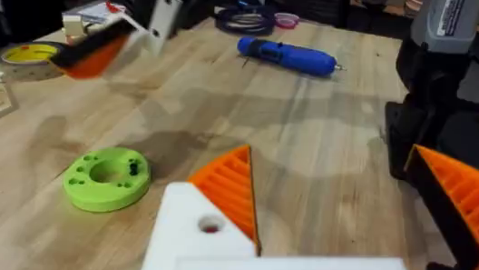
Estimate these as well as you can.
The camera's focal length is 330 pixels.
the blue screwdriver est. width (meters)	0.041
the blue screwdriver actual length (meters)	0.227
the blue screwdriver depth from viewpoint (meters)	0.626
